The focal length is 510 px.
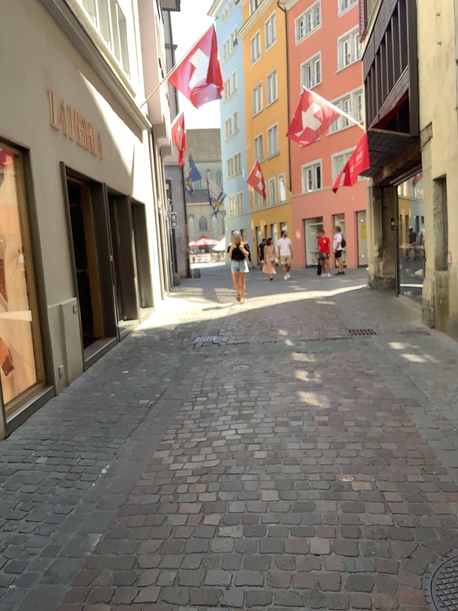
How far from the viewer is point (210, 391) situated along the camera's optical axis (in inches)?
190

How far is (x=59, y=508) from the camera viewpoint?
9.10ft

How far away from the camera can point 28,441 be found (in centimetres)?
369

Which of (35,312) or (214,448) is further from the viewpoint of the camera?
(35,312)

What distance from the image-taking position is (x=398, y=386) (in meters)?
4.61

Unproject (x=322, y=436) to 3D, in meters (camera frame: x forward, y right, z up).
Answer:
(3.54, 0.64, -0.92)

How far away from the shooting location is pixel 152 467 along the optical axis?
10.5 feet

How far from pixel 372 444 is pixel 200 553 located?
61.5 inches

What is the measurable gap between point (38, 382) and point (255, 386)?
81.5 inches

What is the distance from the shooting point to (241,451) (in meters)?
3.38

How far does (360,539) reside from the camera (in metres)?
2.31

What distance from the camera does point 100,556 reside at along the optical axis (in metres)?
2.31

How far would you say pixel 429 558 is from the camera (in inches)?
85.9

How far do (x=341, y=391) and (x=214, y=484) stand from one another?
77.7 inches

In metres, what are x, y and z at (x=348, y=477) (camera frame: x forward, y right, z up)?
(2.92, 0.67, -0.99)

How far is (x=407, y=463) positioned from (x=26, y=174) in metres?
3.99

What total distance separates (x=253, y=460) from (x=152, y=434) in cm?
93

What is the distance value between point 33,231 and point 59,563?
10.8ft

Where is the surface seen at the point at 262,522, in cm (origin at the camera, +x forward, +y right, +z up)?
(249, 16, -106)
